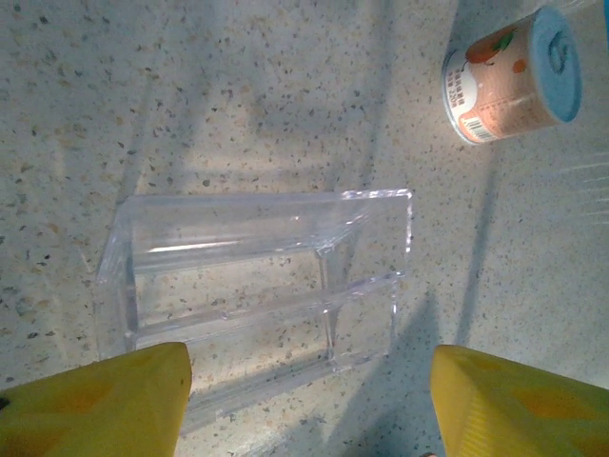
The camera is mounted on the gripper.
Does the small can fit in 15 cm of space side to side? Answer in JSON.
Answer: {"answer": true}
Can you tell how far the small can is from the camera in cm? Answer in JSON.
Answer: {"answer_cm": 23.2}
